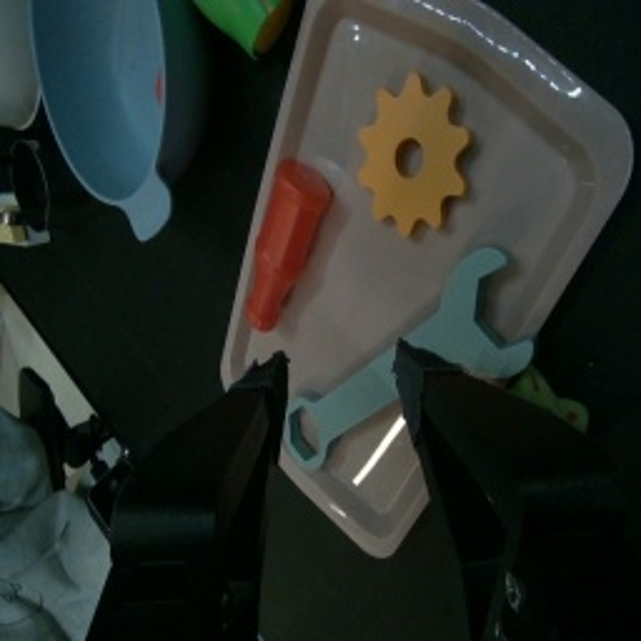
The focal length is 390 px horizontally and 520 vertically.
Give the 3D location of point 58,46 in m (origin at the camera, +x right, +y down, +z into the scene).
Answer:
(-0.158, -0.123, 0.234)

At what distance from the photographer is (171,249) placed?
28.6 cm

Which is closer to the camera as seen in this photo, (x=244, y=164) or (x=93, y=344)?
(x=244, y=164)

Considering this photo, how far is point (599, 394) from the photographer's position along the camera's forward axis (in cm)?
16.0

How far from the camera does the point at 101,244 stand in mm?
335

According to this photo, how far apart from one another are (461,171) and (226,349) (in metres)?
0.167

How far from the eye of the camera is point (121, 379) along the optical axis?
0.366 meters

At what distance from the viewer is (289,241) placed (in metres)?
0.204

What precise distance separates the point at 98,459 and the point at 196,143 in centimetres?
29.5

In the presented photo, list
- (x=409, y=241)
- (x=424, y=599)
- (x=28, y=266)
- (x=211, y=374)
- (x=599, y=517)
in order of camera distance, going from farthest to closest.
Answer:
(x=28, y=266)
(x=211, y=374)
(x=424, y=599)
(x=409, y=241)
(x=599, y=517)

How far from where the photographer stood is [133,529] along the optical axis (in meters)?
0.070

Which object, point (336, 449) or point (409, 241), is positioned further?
point (336, 449)

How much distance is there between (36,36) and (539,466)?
295mm

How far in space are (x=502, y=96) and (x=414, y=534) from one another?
175 millimetres

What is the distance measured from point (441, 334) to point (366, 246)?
0.170ft

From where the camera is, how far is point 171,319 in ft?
0.997

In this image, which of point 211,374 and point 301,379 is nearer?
point 301,379

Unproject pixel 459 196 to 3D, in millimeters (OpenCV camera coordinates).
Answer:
(59, -39, 167)

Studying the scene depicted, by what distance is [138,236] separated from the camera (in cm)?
22.0

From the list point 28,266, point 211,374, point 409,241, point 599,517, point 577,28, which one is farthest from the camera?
point 28,266

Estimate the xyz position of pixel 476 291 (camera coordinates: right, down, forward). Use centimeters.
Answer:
(6.5, -0.9, 16.6)

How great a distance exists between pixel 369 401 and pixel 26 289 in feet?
1.398

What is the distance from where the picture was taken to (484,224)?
170 mm
